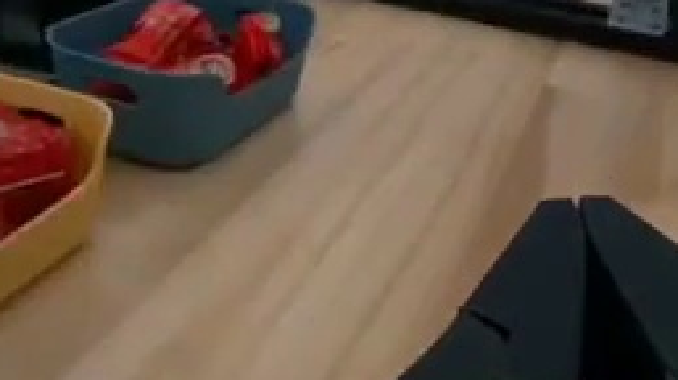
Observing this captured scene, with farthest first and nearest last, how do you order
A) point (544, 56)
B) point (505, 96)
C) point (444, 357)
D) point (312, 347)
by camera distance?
point (544, 56) > point (505, 96) > point (312, 347) > point (444, 357)

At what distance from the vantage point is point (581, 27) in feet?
2.362

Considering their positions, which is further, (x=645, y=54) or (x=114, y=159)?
(x=645, y=54)

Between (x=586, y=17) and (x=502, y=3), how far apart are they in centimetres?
7.8

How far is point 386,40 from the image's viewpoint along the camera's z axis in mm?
687

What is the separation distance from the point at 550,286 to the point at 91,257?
0.354 metres

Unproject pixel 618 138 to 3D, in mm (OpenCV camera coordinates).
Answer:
(188, -33, 553)

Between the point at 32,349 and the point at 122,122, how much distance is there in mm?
144

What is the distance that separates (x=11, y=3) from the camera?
106.97 inches

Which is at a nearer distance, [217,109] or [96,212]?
[96,212]

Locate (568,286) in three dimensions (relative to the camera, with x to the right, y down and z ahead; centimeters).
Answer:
(2.1, 0.9, 7.8)

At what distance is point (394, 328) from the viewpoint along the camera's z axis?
37.3 centimetres

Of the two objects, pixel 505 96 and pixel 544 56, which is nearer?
pixel 505 96

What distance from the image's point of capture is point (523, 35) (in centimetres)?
72.8

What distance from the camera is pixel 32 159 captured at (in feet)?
1.266

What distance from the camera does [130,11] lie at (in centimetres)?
52.4

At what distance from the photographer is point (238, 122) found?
1.615ft

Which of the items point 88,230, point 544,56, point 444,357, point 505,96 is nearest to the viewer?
point 444,357

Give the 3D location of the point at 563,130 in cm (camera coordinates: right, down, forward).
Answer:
(15.1, -3.9, 56.1)

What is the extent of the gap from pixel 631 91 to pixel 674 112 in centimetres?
4.3

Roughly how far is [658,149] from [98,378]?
373 mm

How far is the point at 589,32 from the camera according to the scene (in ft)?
2.358

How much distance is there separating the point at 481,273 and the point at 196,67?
0.195m
